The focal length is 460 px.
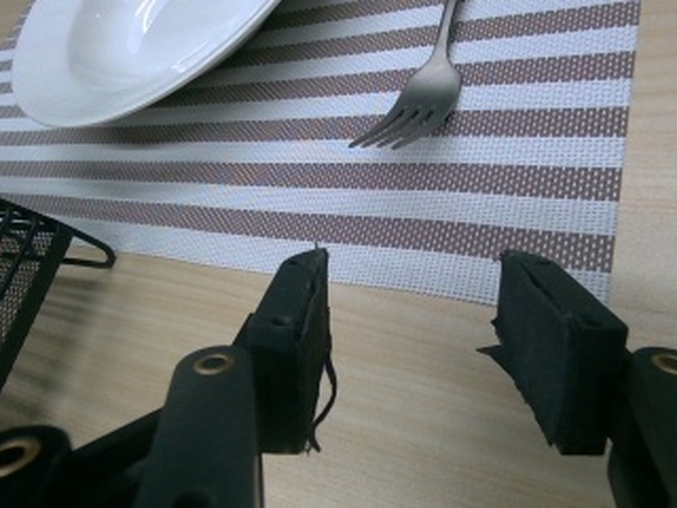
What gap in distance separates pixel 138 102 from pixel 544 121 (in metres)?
0.160

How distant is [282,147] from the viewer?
0.200m

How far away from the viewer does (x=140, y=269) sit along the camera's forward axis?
210 millimetres

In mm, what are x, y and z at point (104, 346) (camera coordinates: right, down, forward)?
(-98, 39, 202)

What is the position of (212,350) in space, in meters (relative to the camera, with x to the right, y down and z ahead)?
(-0.020, 0.015, 0.075)

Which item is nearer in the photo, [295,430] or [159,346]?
[295,430]

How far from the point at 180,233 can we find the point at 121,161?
0.073m

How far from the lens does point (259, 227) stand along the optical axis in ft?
0.618

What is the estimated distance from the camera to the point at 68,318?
219mm

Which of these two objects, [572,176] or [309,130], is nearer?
[572,176]

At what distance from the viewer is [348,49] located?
20.7cm

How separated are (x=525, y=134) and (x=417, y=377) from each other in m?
0.089

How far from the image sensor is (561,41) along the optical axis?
15.9cm

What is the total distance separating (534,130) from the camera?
0.495 ft

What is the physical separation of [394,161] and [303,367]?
11.4 centimetres

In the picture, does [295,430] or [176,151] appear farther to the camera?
[176,151]

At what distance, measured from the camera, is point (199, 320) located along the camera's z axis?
0.184 metres
